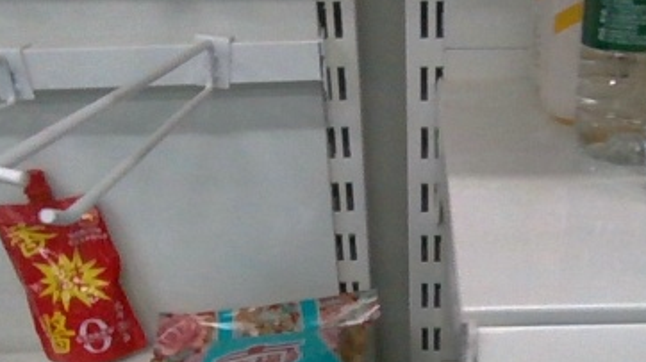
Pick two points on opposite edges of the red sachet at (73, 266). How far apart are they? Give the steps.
True span ≈ 8.8 cm
Edges: (23, 286), (116, 249)
Span in pixels = √((116 − 23)² + (286 − 249)²) = 100 px
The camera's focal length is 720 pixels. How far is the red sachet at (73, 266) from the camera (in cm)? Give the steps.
Depth = focal length × true span ÷ span in pixels = 720 × 8.8 ÷ 100 = 63.4 cm
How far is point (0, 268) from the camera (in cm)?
62.6
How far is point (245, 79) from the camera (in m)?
0.532
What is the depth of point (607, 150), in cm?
39.5
